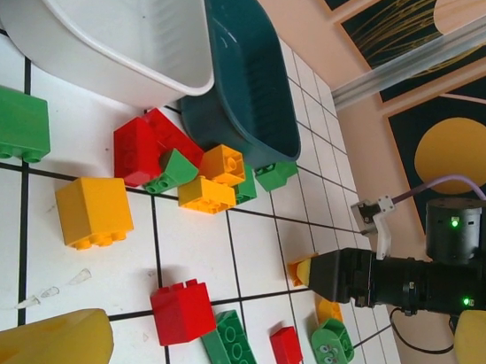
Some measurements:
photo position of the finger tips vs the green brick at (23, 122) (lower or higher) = lower
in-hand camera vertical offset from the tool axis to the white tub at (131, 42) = up by 5.8 cm
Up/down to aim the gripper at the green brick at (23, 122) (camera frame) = up
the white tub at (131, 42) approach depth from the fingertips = 30.3 cm
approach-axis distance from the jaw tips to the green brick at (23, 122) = 14.7 cm
